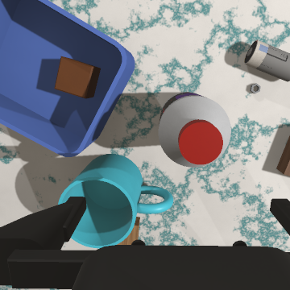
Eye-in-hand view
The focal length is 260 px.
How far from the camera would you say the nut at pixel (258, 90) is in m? roughly 0.278 m
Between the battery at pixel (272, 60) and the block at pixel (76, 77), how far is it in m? roughly 0.196 m
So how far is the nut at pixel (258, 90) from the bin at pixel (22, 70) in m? roughly 0.263 m
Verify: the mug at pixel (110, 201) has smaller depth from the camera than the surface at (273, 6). no
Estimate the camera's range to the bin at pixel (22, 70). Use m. roughly 0.294 m
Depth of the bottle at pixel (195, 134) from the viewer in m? roughly 0.171 m
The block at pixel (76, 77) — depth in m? roughly 0.258 m
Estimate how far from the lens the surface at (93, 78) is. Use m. roughly 0.270 m
